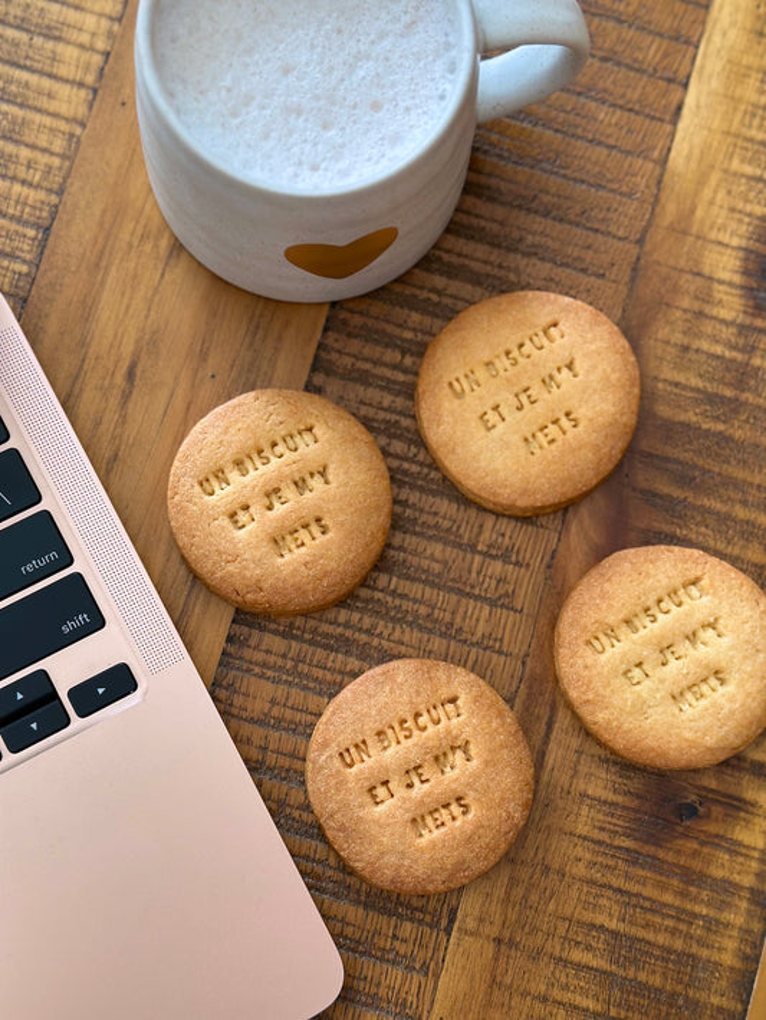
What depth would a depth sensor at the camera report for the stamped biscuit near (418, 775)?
Depth: 38.1 cm.
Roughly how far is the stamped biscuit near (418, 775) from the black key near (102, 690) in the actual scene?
My estimate is 7.9 cm.
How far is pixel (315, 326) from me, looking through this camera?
The camera is 39.9 cm from pixel (315, 326).
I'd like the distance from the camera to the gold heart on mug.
36.5 cm, roughly.
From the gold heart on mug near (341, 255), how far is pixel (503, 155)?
I'd say 6.9 cm.
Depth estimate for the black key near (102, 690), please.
Maybe 36.8 cm.
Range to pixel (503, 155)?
40.9 cm from the camera.
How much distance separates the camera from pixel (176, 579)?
Its depth is about 38.9 cm.
